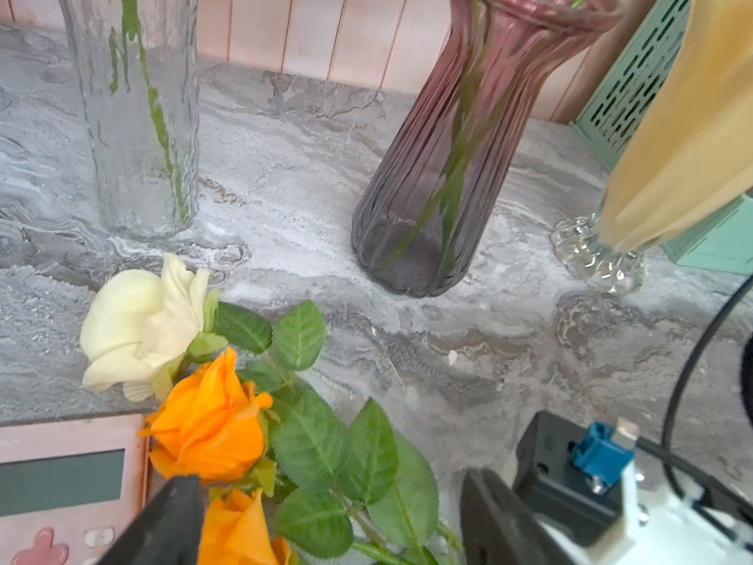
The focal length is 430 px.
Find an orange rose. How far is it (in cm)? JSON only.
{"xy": [206, 432], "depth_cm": 19.1}
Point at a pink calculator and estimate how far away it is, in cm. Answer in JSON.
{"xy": [56, 483], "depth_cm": 20.6}
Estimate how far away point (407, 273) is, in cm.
32.8
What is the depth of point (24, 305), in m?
0.27
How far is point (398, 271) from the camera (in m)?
0.33
